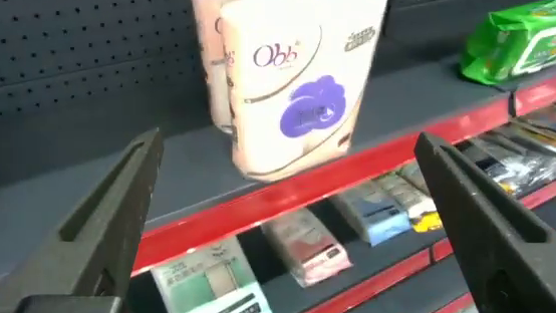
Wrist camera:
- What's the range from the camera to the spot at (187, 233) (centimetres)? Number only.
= 33.8
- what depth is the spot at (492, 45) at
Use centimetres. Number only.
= 52.1
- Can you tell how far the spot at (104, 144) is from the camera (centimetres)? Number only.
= 42.1
